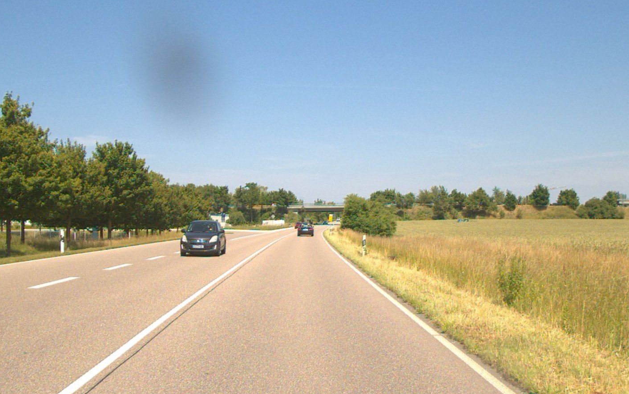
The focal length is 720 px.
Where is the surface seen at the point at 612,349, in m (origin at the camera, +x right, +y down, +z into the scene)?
(3.87, 1.87, 9.28)

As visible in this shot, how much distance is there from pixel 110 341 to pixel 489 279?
389 inches

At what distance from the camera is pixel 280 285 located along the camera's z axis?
1705 centimetres

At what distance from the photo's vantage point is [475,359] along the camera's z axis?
810cm

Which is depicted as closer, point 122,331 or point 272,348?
point 272,348

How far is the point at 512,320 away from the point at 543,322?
748 millimetres

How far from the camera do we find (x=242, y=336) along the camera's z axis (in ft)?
31.0

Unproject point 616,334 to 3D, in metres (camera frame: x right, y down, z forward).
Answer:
(4.23, 1.83, 10.02)

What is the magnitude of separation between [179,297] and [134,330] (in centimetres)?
438

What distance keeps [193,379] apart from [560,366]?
3.76 m

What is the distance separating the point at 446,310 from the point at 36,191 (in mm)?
30294

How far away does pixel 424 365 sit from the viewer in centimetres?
772

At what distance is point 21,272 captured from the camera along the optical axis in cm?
2057

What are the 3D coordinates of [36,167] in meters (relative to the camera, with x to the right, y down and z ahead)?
(-14.50, -1.44, 37.36)

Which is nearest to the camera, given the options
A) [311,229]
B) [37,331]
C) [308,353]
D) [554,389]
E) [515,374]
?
[554,389]

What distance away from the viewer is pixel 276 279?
62.5 ft

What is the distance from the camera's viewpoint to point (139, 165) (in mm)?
58032

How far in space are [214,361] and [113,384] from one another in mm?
1450

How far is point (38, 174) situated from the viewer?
1433 inches

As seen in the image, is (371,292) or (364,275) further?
(364,275)

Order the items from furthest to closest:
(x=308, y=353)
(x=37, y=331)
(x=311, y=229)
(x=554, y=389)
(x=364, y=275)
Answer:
(x=311, y=229) > (x=364, y=275) > (x=37, y=331) > (x=308, y=353) > (x=554, y=389)

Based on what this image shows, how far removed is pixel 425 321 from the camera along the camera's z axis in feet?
36.8

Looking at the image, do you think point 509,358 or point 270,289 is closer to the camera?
point 509,358
